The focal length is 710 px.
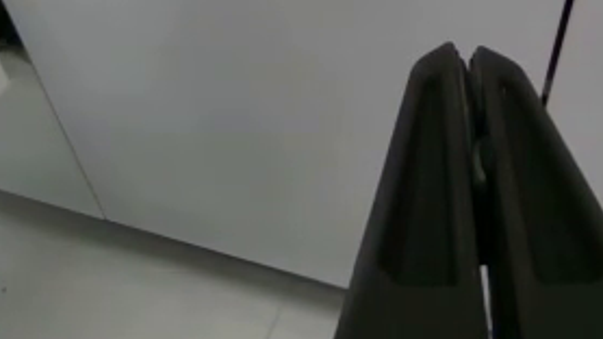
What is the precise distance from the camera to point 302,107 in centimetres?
49.8

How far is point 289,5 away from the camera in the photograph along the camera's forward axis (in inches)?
16.83

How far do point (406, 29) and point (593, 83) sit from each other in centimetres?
11.4

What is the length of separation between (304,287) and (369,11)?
462mm

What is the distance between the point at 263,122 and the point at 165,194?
0.178 m

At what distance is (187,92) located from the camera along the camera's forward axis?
0.535 meters

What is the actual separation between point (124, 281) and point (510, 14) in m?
0.594

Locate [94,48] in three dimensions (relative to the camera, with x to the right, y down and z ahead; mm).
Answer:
(-150, -89, 538)

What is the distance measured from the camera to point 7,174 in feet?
2.541

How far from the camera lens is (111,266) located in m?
0.848

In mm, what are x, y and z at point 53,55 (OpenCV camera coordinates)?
(-188, -89, 567)

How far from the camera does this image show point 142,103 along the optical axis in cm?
56.8

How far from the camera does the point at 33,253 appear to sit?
2.847ft

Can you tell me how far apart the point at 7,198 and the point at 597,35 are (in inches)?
29.84

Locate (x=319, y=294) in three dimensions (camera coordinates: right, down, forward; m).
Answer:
(0.022, 0.137, 0.804)

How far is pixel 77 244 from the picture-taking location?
87.0 cm

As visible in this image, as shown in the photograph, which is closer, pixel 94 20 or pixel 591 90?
pixel 591 90

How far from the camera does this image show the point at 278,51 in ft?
1.515

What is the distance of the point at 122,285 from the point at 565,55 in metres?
0.598
